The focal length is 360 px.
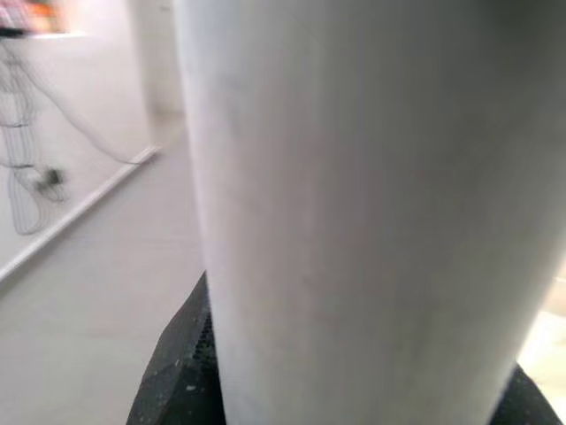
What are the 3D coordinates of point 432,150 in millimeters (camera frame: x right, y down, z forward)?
(18, -7, 44)

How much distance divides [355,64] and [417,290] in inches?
1.25

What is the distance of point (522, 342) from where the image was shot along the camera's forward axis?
6.3 centimetres

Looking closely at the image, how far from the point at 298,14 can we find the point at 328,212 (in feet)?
0.08

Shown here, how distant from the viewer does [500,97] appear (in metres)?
0.04

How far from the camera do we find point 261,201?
0.05 m

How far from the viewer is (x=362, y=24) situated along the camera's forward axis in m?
0.04

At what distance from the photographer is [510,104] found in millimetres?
44

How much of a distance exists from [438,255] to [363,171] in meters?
0.02

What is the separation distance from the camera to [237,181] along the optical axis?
5.3 cm

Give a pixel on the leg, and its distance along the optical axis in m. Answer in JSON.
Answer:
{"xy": [354, 203], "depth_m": 0.046}

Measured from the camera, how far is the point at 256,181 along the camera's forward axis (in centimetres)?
5.1

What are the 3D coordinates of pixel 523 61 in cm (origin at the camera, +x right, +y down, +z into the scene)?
(2.9, -1.8, 4.3)

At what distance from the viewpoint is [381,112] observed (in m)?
0.04
